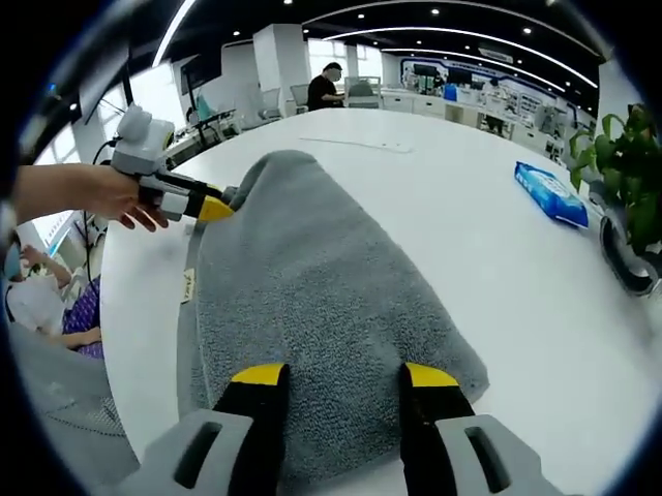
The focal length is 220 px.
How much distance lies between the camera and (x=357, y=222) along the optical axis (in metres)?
0.184

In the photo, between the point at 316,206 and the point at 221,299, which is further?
the point at 316,206

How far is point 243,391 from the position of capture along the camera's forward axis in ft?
0.242

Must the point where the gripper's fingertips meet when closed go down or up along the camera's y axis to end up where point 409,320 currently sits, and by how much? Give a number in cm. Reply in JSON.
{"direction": "up", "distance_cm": 2.3}

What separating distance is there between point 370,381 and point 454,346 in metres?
0.050

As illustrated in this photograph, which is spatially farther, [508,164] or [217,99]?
[217,99]

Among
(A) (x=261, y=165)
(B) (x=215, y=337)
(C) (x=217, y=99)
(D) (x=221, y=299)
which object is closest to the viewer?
(B) (x=215, y=337)

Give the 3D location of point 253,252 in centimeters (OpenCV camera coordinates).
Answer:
(-7.1, -1.0, 17.1)

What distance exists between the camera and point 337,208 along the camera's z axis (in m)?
0.198

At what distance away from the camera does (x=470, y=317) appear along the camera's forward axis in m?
0.137

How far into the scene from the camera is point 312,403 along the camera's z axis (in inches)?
3.61

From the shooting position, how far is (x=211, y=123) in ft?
4.334

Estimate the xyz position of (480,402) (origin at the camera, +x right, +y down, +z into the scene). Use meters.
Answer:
(0.087, 0.086, 0.094)

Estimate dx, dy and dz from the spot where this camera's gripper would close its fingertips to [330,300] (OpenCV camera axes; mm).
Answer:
(-17, -33, 6)

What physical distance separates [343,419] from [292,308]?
0.073m

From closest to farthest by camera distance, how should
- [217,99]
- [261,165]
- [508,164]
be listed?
[261,165] → [508,164] → [217,99]

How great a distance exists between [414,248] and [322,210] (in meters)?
0.091

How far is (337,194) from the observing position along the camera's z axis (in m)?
0.212

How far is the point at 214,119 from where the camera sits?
51.20 inches

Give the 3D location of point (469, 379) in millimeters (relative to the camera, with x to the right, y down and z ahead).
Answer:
(71, 64, 93)

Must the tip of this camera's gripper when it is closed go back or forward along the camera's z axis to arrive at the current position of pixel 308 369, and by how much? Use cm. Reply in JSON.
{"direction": "back", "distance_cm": 2.3}

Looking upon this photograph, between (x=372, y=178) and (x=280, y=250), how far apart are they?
0.192 metres

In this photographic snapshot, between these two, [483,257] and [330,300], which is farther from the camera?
[483,257]

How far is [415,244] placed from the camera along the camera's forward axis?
0.194 m

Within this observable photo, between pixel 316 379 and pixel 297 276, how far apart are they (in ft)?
0.238

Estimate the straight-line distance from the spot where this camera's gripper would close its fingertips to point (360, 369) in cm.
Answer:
2.5

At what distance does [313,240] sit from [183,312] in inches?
5.27
